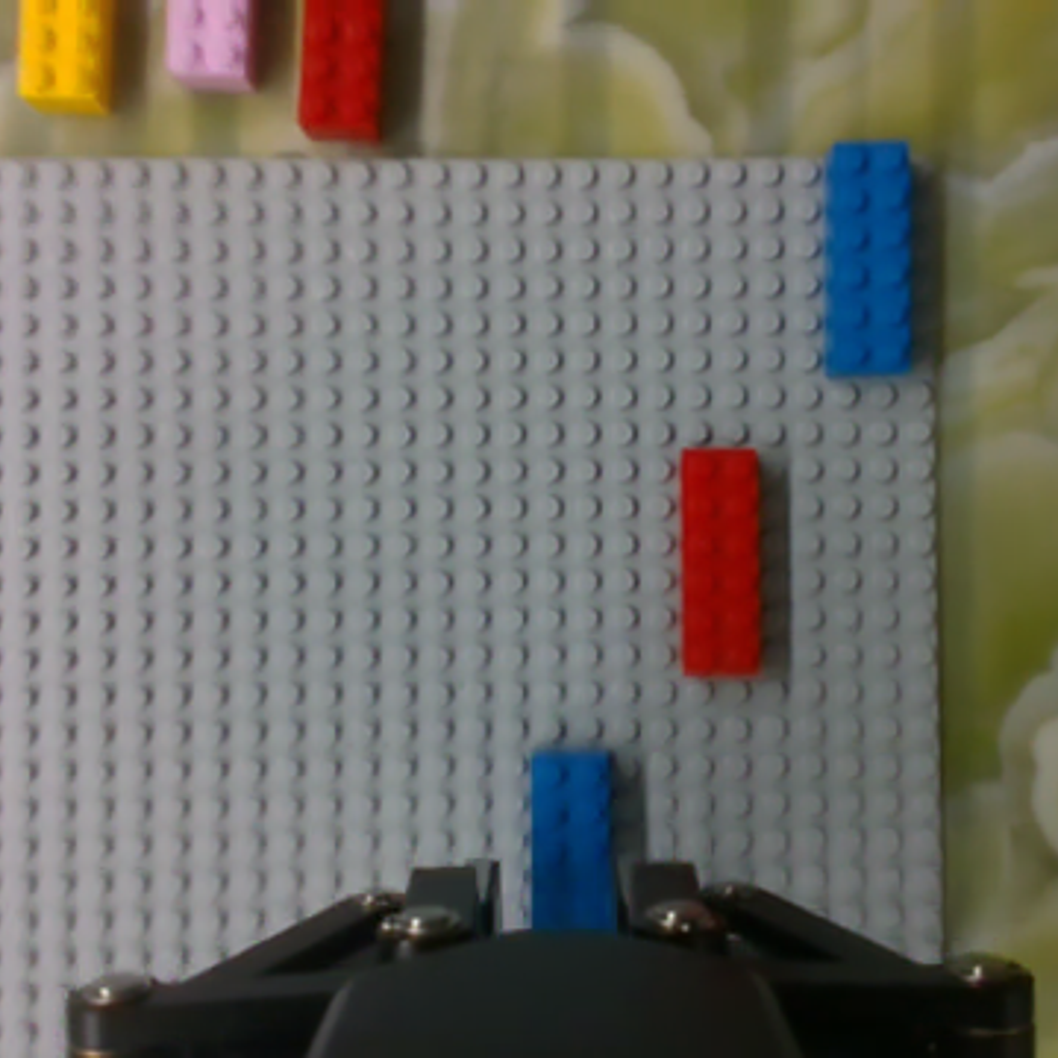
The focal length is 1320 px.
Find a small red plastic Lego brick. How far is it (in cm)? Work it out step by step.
Location: (718, 468)
Edge pixels: (720, 451), (720, 674)
Size in pixels = 674 - 451 = 223 px
True size: about 4.6 cm
Distance = focal length * true size / size in pixels = 1320 * 4.6 / 223 = 27.2 cm
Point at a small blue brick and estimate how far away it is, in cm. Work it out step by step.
Location: (868, 166)
Edge pixels: (869, 142), (869, 374)
Size in pixels = 374 - 142 = 232 px
True size: about 4.8 cm
Distance = focal length * true size / size in pixels = 1320 * 4.8 / 232 = 27.3 cm
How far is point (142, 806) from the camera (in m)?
0.280
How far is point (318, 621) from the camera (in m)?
0.282
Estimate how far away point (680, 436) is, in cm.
28.4
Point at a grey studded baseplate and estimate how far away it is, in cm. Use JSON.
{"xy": [154, 456], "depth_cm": 28.3}
